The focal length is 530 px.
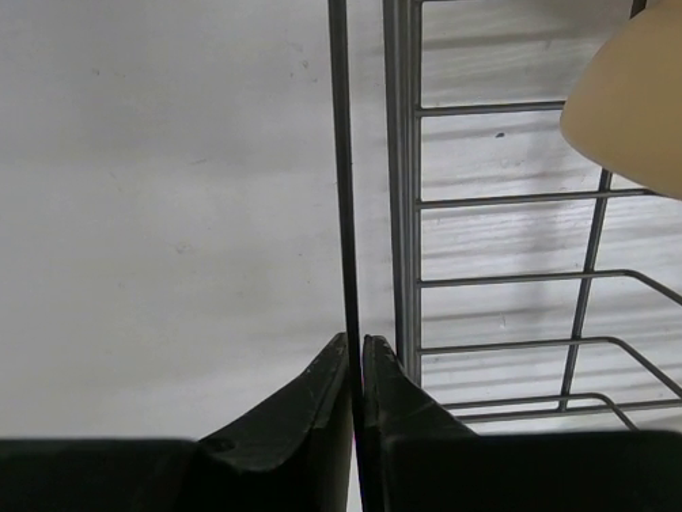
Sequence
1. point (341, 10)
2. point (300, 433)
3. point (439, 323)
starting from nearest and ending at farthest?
1. point (300, 433)
2. point (341, 10)
3. point (439, 323)

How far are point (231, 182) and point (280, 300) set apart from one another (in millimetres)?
50

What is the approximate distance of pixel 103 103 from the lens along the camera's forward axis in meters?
0.168

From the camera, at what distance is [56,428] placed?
0.239m

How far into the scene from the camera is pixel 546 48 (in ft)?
0.515

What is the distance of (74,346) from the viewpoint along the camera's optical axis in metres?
0.215

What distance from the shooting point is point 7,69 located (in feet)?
0.539

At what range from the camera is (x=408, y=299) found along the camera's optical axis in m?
0.197

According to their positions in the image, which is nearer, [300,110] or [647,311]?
[300,110]

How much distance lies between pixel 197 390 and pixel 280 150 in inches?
4.52

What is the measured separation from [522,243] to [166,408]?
0.546 feet

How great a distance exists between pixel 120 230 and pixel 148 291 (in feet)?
0.086

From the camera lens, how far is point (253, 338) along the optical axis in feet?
0.702

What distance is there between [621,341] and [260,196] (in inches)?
6.42

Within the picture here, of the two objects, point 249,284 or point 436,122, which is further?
point 249,284

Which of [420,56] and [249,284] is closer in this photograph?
[420,56]

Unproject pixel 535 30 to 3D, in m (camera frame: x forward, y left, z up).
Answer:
(0.155, -0.058, 0.067)

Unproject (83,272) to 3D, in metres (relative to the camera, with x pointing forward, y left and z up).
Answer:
(0.198, 0.094, -0.006)

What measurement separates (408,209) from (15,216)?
0.442ft

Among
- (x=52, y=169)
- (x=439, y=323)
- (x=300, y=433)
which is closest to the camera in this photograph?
(x=300, y=433)

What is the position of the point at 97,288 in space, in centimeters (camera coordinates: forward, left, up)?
(20.1, 9.1, -1.3)

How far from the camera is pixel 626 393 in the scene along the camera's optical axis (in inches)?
9.61

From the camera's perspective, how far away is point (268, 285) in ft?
0.660
